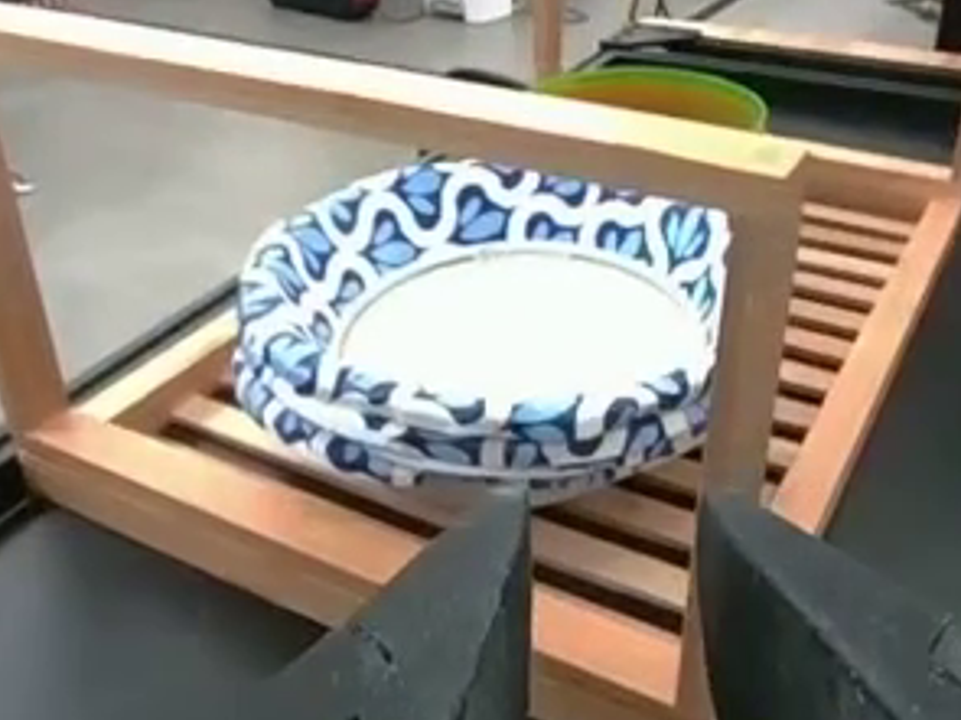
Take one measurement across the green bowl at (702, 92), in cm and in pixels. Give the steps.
True size ≈ 10.6 cm
Edges: (561, 72), (766, 109)
Size in pixels = √((766 − 561)² + (109 − 72)²) = 208 px
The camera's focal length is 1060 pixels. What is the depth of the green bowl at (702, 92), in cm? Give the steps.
Depth = focal length × true size / size in pixels = 1060 × 10.6 / 208 = 54.0 cm
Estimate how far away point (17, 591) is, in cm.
33.5
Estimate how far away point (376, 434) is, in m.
0.301
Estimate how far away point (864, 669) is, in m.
0.068
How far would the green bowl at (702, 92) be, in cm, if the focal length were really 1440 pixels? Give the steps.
Depth = focal length × true size / size in pixels = 1440 × 10.6 / 208 = 73.4 cm
